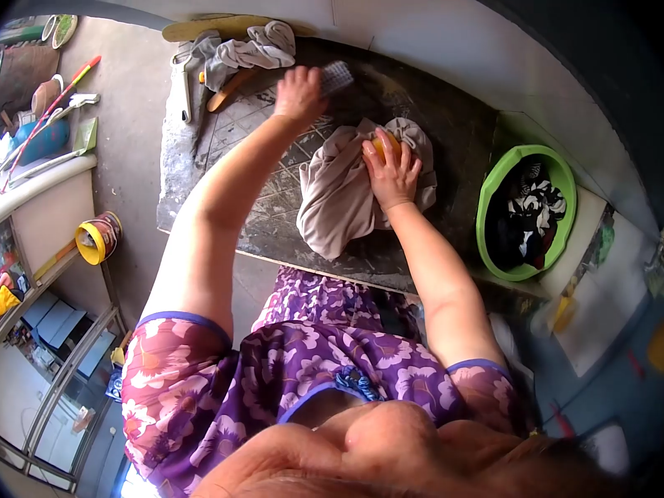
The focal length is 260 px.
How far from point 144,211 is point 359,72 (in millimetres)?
1711

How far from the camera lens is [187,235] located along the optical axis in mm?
249

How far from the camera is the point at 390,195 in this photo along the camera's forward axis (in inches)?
17.93

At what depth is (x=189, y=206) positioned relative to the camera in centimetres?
27.2

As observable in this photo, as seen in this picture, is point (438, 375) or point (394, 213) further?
point (394, 213)

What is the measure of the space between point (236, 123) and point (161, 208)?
278 mm

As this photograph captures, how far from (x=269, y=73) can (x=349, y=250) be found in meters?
0.422

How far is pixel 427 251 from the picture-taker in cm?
36.0

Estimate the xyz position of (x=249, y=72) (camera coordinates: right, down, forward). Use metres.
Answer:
(-0.165, -0.364, 0.415)

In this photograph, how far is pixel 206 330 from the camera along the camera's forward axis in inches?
7.56

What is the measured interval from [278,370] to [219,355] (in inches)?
2.28

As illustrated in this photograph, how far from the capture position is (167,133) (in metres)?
0.441

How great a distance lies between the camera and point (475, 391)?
18.4 centimetres

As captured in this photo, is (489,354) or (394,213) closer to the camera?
(489,354)

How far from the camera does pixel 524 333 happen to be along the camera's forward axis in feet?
2.334

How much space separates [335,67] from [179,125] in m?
0.346

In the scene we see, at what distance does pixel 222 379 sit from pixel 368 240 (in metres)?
0.435

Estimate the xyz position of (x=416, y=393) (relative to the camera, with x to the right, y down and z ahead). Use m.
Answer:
(0.080, 0.134, 0.202)

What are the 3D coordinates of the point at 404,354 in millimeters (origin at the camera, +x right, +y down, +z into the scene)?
(80, 114, 254)

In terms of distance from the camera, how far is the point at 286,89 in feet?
1.240
